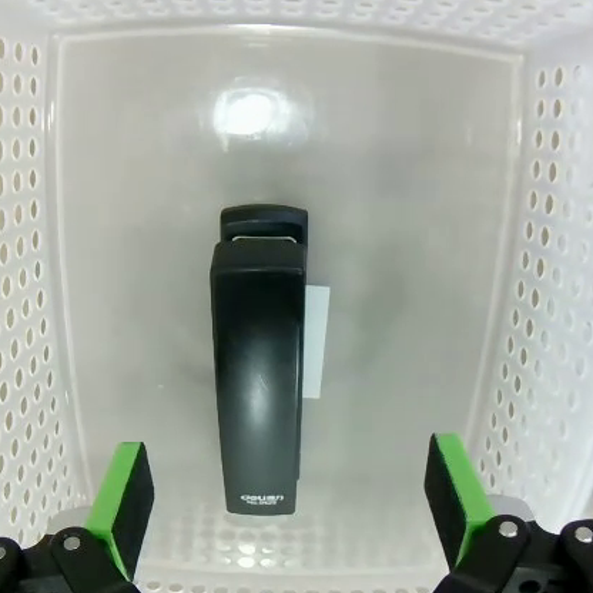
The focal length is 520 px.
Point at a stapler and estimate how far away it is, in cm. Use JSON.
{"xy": [260, 388], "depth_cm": 16.9}
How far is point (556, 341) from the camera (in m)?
0.17
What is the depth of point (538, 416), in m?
0.18
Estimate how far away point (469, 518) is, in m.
0.10
